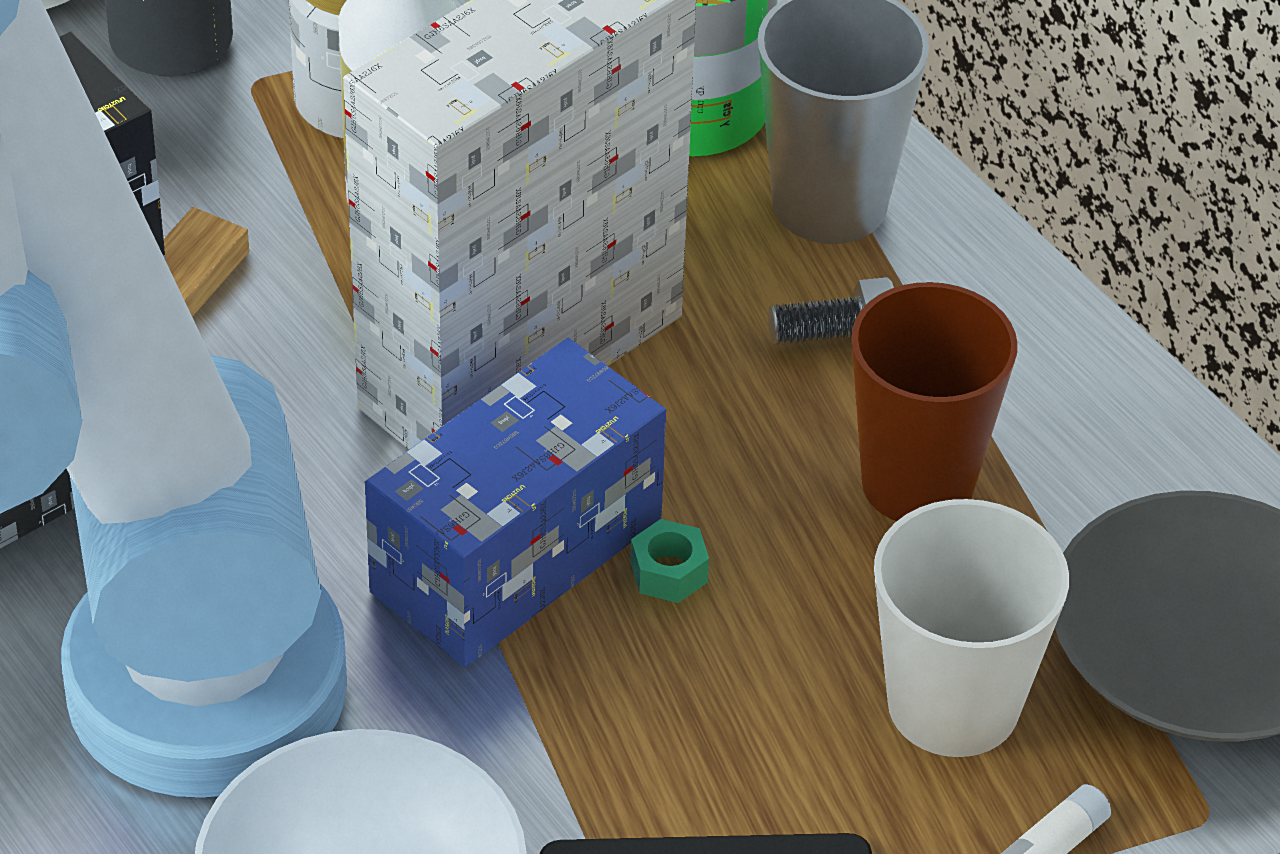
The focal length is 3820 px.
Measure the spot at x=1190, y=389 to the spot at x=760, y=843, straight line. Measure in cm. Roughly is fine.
35 cm
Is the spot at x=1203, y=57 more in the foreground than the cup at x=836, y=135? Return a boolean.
False
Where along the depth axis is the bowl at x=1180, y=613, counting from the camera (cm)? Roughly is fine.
173 cm
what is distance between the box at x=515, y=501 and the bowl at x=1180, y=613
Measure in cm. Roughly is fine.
31 cm
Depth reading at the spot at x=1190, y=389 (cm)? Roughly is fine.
183 cm
